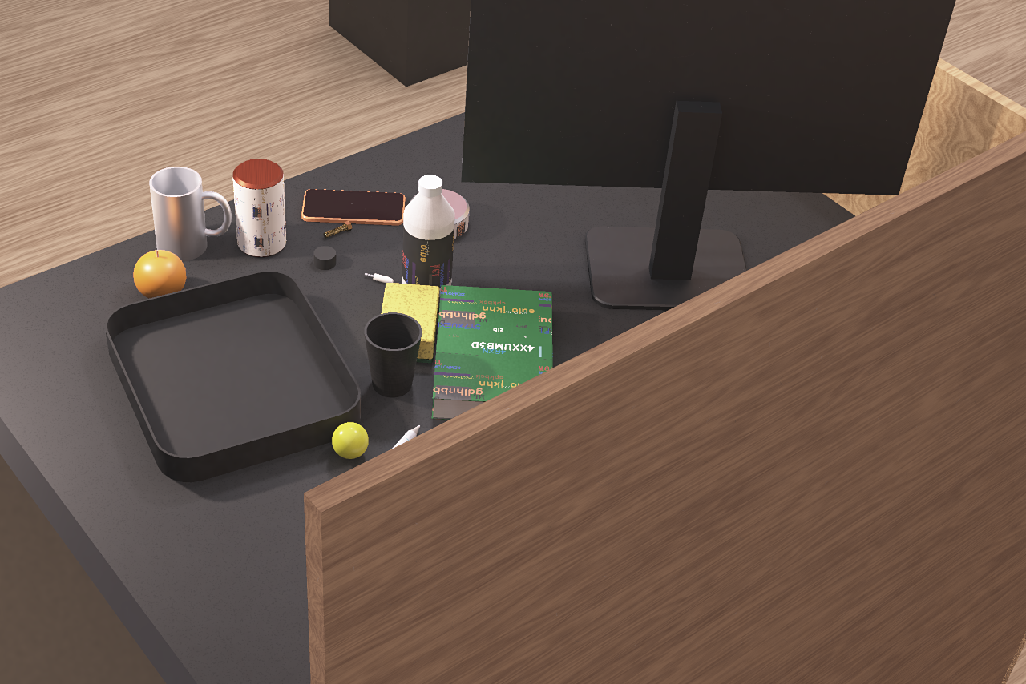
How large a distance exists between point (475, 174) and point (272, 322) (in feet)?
1.066

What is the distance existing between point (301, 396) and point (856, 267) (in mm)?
841

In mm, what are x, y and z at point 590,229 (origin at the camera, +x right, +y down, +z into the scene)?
(109, -158, 2135)

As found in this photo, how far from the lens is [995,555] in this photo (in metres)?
1.939

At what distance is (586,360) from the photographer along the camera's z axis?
1.070 meters

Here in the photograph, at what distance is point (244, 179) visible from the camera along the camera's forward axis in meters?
1.982

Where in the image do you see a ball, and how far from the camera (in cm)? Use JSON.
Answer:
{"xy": [349, 440], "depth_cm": 176.4}

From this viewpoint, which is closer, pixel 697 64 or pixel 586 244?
pixel 697 64

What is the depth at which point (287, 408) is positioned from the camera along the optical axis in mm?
1843

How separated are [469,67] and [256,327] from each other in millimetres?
430

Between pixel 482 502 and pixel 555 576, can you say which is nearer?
pixel 482 502

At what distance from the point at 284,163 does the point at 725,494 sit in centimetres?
255.3

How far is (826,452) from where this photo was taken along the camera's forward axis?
1402 millimetres

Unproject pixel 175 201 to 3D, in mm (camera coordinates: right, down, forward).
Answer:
(-437, -183, 1972)

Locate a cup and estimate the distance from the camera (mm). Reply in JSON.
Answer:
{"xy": [392, 352], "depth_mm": 1808}

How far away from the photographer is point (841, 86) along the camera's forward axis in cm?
189.7

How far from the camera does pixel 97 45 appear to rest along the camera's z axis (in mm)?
4028

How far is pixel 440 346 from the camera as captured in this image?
6.223 feet

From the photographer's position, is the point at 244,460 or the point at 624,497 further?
the point at 244,460
